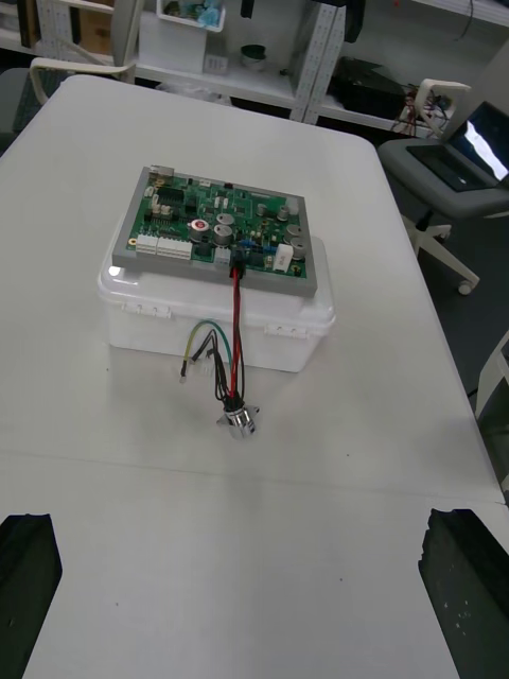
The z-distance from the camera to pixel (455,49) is 253.7 centimetres.
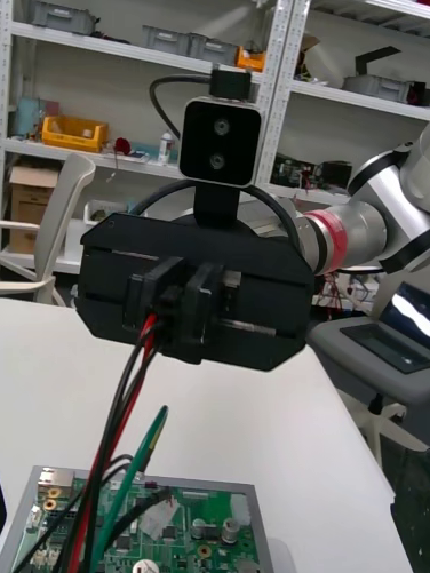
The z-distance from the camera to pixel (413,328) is 174.2 centimetres.
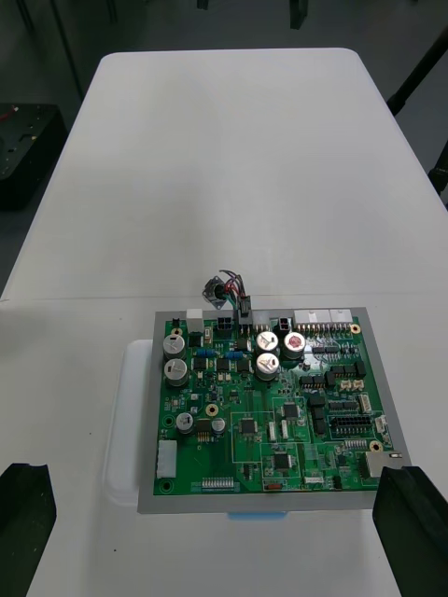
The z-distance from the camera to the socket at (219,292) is 44.8 centimetres.
